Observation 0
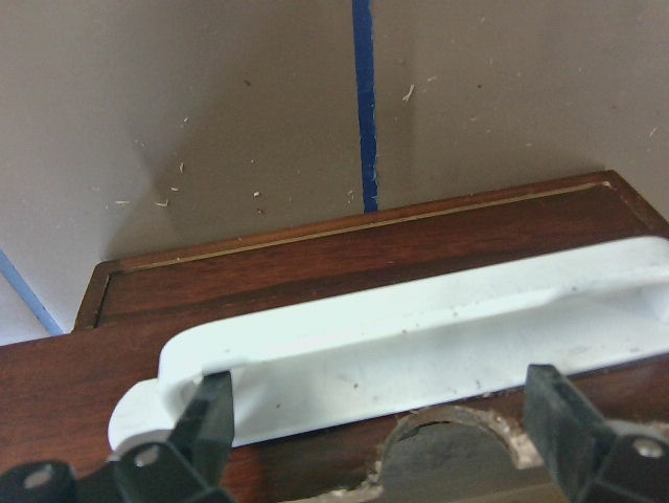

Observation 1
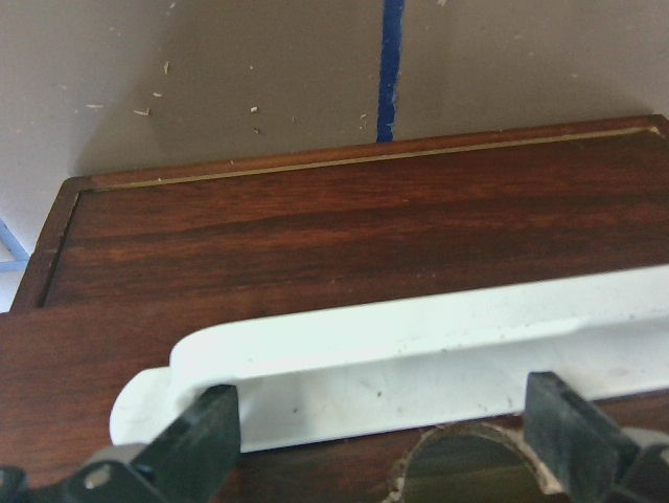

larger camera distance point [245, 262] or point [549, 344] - point [245, 262]
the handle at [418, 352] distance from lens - 16.3 centimeters
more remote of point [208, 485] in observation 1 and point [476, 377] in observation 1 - point [476, 377] in observation 1
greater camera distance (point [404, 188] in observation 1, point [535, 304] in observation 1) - point [404, 188] in observation 1
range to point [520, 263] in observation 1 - 21.9 centimeters
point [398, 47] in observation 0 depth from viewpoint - 25.5 centimeters
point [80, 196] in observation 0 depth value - 28.7 centimeters
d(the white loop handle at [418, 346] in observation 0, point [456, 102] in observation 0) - 16.5 centimeters
